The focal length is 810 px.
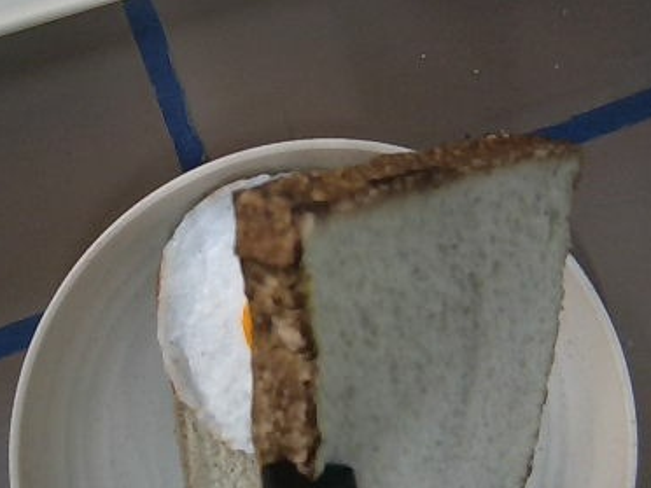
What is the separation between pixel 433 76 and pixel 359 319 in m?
0.151

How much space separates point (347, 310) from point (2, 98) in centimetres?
16.9

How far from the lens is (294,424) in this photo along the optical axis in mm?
156

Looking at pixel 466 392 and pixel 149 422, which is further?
pixel 149 422

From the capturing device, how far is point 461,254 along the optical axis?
173 mm

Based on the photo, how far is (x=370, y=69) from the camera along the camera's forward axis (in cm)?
28.2

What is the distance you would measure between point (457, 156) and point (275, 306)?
2.16 inches

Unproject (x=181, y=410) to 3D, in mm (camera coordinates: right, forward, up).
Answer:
(-47, 263, -54)

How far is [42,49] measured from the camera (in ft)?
0.871

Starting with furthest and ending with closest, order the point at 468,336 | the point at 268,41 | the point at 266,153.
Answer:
the point at 268,41 → the point at 266,153 → the point at 468,336

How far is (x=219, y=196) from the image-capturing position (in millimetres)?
251

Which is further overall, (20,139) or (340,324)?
(20,139)

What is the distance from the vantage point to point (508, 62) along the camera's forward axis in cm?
29.0

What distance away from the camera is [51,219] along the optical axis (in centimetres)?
26.8

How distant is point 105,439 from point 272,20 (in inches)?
5.98

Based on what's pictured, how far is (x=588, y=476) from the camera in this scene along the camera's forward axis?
0.280m

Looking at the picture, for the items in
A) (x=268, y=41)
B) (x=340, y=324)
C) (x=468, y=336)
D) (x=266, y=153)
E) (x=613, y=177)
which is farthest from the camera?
(x=613, y=177)

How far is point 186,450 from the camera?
10.37 inches

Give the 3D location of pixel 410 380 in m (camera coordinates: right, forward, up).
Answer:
(0.017, 0.171, -0.028)

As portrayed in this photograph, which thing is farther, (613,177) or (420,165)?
(613,177)

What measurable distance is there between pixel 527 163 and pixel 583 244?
0.415 feet

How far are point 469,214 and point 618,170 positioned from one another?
0.147 meters

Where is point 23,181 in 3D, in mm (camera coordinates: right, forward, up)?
(-102, 266, 21)
